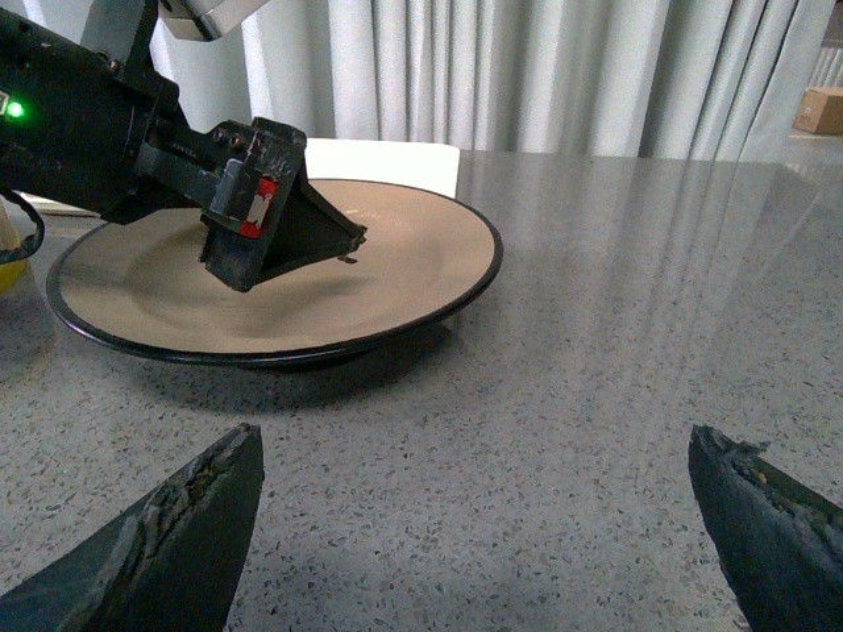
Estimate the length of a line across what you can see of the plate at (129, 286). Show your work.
Actual size ≈ 19.7 cm
Edges: (65, 321), (498, 236)
Size in the image = √((498 − 65)² + (321 − 236)²) = 441 px
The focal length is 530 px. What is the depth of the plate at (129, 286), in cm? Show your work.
Distance = focal length × actual size ÷ size in the image = 530 × 19.7 ÷ 441 = 23.7 cm
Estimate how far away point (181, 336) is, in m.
0.206
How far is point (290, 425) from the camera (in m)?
0.226
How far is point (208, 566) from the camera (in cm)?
8.1
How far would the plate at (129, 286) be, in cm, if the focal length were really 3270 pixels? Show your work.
Distance = focal length × actual size ÷ size in the image = 3270 × 19.7 ÷ 441 = 146.1 cm
